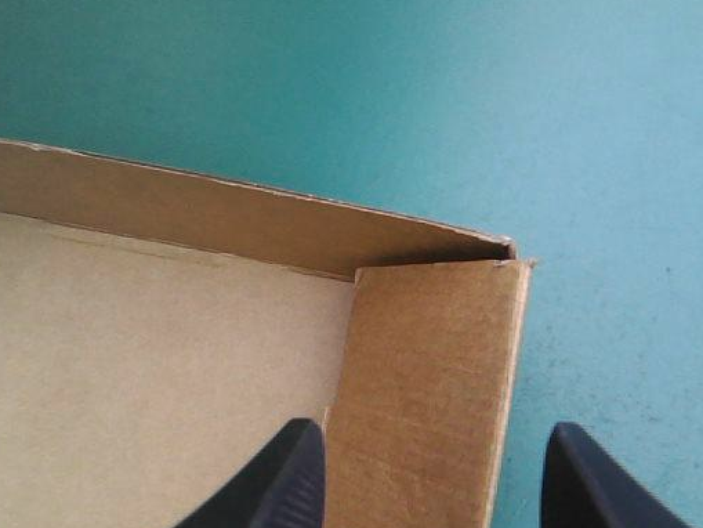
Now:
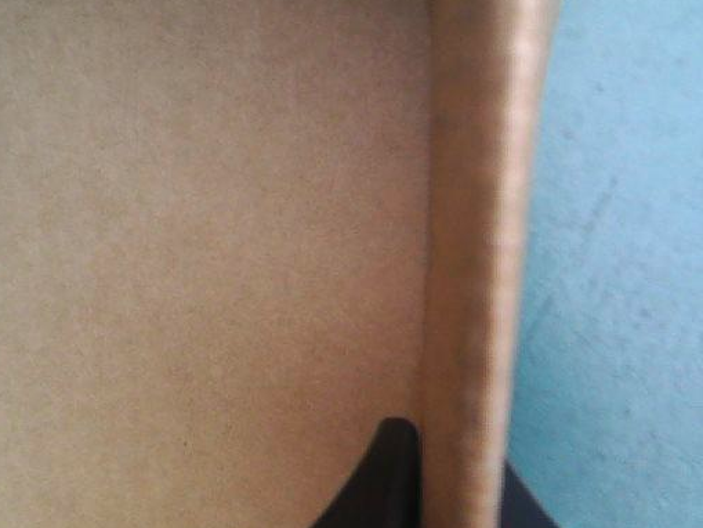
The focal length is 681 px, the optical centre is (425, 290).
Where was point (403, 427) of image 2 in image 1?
on the gripper
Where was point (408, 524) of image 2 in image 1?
on the gripper
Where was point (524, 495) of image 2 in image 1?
on the gripper
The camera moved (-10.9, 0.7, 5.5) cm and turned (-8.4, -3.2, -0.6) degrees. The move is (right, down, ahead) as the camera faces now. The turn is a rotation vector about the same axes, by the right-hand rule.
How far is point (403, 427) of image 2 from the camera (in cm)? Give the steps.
Match in image 1: it moves with the camera, so can't triangulate
Estimated depth ≈ 11.4 cm
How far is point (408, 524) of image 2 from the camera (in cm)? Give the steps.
Match in image 1: it moves with the camera, so can't triangulate
Estimated depth ≈ 8.9 cm
